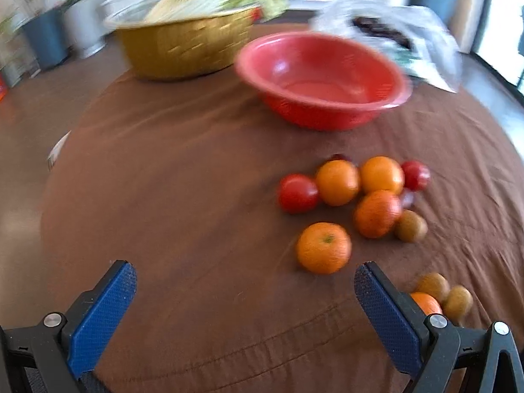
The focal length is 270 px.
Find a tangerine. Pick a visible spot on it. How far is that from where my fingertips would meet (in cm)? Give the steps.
Where the fingertips would meet: at (244, 257), depth ≈ 13.1 cm
Tangerine: at (323, 247), depth ≈ 16.9 cm
Forward = object depth − fingertip depth = 16.9 − 13.1 = 3.8 cm
Right of the fingertips ≈ 5.2 cm
Down from the fingertips ≈ 0.5 cm
Distance = √(forward² + right² + down²) = √(3.8² + 5.2² + 0.5²) = 6.5 cm
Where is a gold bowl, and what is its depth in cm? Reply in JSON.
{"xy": [187, 48], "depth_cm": 31.1}
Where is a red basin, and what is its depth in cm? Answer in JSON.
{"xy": [320, 81], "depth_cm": 33.8}
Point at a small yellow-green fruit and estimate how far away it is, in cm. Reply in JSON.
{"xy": [432, 284], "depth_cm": 14.6}
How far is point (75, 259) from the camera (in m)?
0.193
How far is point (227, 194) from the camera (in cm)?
22.8
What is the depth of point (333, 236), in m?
0.171
